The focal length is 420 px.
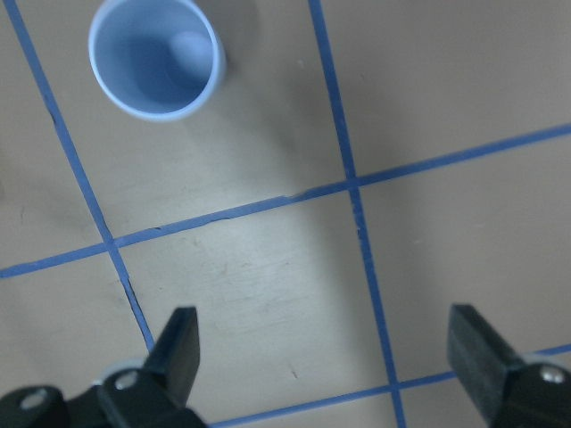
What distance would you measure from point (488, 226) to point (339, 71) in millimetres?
206

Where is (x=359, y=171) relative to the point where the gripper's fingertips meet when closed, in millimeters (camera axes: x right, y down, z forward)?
(50, -76, 226)

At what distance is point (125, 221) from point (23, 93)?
14.0cm

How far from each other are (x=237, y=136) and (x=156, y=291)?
17.7 cm

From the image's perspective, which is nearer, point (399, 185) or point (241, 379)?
point (399, 185)

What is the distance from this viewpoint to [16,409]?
0.088 metres

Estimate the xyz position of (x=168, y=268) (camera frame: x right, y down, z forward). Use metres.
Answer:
(-0.123, 0.056, 0.413)

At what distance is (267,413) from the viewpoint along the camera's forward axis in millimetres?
466

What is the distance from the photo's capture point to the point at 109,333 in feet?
1.424

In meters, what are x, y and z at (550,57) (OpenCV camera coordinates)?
(0.222, -0.134, 0.357)

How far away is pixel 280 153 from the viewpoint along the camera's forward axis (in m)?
0.379

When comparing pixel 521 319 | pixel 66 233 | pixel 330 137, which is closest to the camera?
pixel 330 137

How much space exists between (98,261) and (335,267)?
23.3cm

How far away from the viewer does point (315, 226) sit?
401 millimetres

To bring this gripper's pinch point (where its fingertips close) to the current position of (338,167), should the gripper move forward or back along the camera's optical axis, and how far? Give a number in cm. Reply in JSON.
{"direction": "forward", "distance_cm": 22.5}

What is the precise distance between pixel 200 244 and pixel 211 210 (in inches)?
1.45

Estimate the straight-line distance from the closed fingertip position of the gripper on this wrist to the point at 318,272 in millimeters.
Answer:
258

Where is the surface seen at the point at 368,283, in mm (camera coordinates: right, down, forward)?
(76, 71, 420)

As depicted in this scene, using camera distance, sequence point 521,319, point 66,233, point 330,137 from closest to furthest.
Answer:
point 330,137, point 66,233, point 521,319

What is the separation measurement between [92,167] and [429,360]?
392mm

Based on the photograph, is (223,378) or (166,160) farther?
(223,378)

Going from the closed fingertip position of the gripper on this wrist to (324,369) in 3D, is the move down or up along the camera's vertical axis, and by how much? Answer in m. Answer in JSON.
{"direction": "down", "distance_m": 0.131}

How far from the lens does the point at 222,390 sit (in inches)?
18.00

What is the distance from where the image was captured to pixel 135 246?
0.405 m

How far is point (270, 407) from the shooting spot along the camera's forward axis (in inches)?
18.28

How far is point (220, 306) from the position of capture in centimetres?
42.6

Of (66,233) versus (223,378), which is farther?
(223,378)
